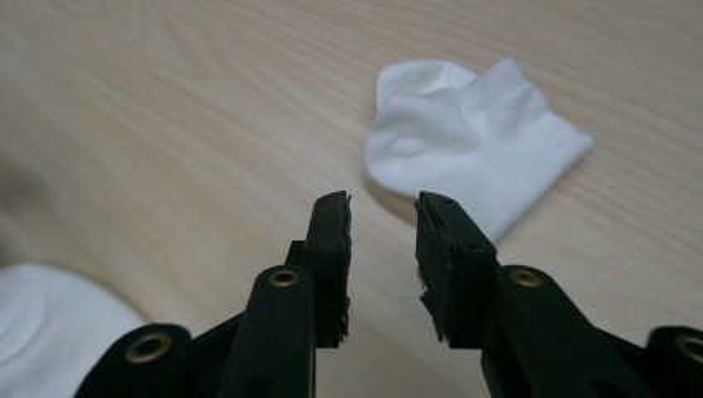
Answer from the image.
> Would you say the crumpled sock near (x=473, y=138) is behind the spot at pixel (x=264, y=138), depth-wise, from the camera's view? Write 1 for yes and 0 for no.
0
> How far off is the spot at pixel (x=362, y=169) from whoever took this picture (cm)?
approximately 18.3 centimeters
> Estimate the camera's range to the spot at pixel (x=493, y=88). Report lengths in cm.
approximately 17.7 centimeters
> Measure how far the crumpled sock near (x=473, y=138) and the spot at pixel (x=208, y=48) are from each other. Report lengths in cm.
approximately 17.5 centimeters
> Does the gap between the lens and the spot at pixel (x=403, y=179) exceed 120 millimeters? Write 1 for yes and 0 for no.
1
